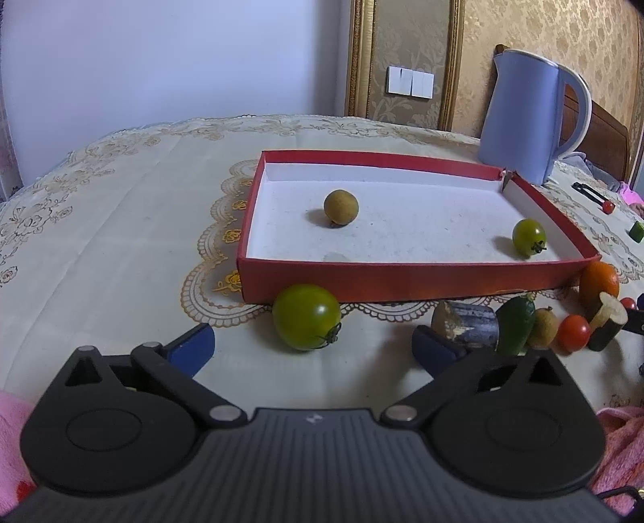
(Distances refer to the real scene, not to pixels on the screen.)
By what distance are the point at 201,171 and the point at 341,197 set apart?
199 millimetres

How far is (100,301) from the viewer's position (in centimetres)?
16.3

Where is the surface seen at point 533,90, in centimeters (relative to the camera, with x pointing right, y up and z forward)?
(35.1, 26.3, 32.9)

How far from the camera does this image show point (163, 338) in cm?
14.8

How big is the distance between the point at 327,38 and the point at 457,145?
21.80 inches

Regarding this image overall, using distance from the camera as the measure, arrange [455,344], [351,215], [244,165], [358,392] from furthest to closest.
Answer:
[244,165] → [351,215] → [358,392] → [455,344]

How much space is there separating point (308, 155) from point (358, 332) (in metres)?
0.205

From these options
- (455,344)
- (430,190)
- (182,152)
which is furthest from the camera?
(182,152)

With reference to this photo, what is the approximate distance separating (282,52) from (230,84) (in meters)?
0.187

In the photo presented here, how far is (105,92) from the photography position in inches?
25.97

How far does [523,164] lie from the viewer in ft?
1.301

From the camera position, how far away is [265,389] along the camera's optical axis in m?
0.130

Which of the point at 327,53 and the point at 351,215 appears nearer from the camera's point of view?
the point at 351,215

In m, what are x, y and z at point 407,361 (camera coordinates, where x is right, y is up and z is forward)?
(0.049, -0.057, 0.146)

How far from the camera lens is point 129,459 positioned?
0.039 metres

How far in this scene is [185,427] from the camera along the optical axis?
52 millimetres

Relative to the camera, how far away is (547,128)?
0.352m

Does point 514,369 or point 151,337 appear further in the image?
point 151,337

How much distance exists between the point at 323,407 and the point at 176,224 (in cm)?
19.7

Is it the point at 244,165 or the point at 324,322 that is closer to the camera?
the point at 324,322

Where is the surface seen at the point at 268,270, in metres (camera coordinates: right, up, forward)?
(-0.024, -0.008, 0.156)

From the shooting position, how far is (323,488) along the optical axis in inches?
1.56

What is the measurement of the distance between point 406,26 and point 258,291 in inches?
37.10
